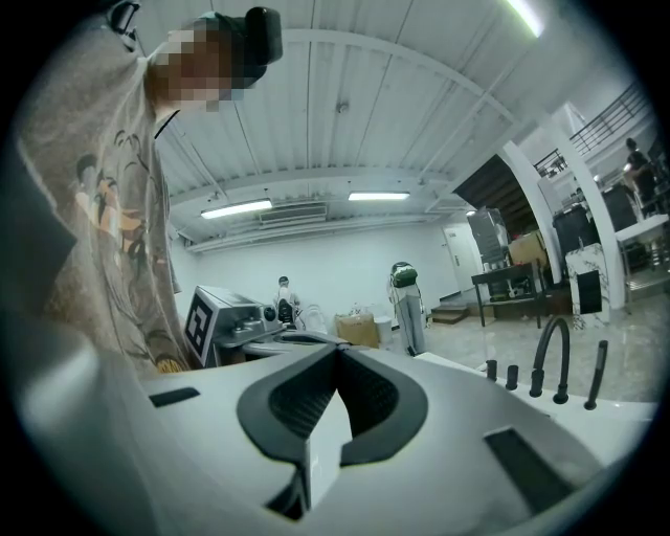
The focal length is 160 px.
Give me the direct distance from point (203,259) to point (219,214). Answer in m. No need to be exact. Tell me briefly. That's roughly 1.8 metres.
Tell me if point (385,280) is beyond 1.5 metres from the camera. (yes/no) Yes.
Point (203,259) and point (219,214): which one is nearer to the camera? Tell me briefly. It looks like point (219,214) is nearer.
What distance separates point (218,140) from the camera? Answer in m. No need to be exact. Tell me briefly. It's about 1.2 metres away.
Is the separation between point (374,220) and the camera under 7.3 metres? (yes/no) Yes.
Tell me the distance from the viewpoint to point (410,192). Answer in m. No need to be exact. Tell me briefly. About 3.0 metres from the camera.
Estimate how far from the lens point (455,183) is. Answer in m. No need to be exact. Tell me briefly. I'd say 2.5 metres.
